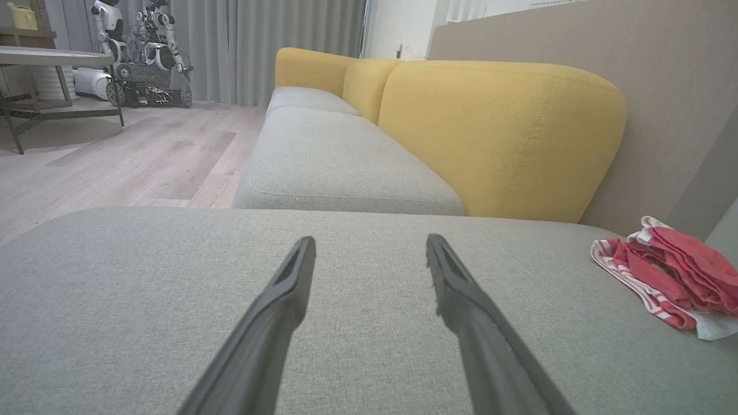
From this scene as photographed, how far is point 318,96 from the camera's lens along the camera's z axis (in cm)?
206.0

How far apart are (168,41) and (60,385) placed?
3.429 m

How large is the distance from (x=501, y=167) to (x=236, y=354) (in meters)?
0.725

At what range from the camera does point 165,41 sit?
8.390ft

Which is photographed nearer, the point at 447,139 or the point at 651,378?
the point at 651,378

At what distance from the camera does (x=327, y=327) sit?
0.821 feet

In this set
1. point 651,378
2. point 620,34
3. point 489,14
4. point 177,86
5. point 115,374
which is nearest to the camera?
point 115,374

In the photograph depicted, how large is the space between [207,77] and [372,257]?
12.135 feet

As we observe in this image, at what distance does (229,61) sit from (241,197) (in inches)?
130.05

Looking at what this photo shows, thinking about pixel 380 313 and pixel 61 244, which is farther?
pixel 61 244

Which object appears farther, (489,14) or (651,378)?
(489,14)

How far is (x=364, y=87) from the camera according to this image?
185.3 centimetres

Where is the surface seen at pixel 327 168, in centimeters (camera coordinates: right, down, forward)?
(-10.2, -12.6, 68.6)

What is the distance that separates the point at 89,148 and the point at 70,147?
9.0 cm

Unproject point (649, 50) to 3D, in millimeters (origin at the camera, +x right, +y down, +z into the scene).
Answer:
(675, -410, 635)

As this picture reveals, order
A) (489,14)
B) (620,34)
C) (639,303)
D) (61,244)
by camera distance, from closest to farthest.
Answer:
(61,244) < (639,303) < (620,34) < (489,14)

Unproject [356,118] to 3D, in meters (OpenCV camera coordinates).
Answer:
(-0.068, -0.528, 1.457)

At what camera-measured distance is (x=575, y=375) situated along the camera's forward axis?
246mm

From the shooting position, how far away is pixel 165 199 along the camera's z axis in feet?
3.723

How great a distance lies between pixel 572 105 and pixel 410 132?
0.650 meters

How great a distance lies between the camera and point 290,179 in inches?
24.53

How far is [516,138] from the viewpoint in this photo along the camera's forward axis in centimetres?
63.9

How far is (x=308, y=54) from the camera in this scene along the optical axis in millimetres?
2581
